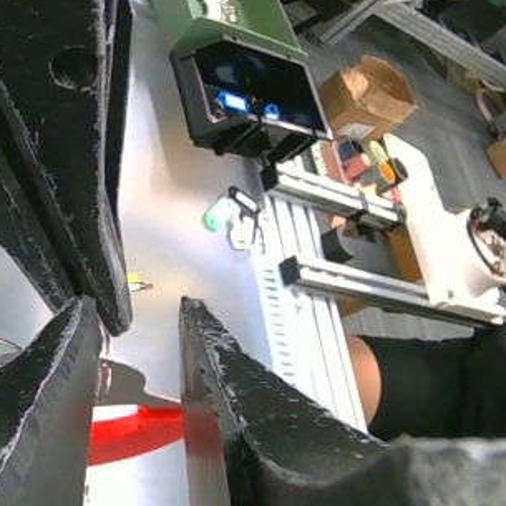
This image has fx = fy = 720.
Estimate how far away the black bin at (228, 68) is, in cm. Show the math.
Physical size: about 16.1 cm
Edges: (226, 35), (270, 162)
Apparent size = sqrt((270 - 226)^2 + (162 - 35)^2) = 134 px
Distance = focal length * physical size / apparent size = 720 * 16.1 / 134 = 86.5 cm
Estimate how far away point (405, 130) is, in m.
3.113
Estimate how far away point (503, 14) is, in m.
3.475
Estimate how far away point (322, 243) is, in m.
0.899
